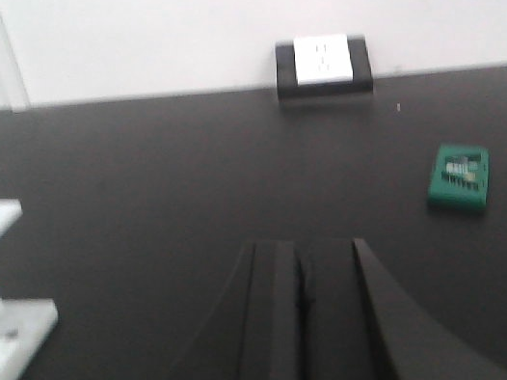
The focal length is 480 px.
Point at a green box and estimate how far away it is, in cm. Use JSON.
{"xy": [460, 176], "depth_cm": 46.6}
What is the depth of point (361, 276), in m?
0.098
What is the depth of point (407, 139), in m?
0.581
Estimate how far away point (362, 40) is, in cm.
76.0
